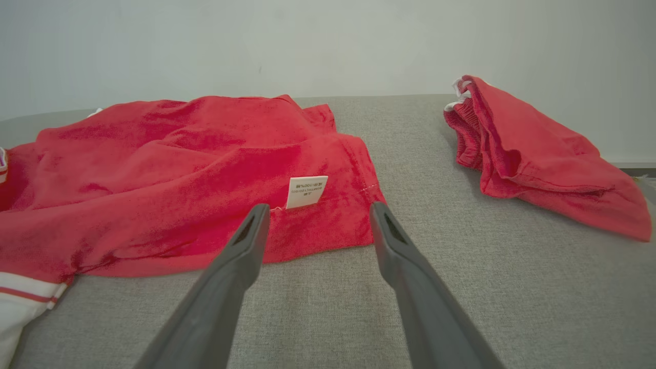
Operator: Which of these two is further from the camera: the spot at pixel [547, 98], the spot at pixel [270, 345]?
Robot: The spot at pixel [547, 98].
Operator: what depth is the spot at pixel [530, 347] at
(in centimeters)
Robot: Around 14.9cm.
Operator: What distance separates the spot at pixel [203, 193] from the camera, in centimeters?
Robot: Around 18.9cm.
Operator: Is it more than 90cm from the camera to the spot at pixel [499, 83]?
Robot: No.
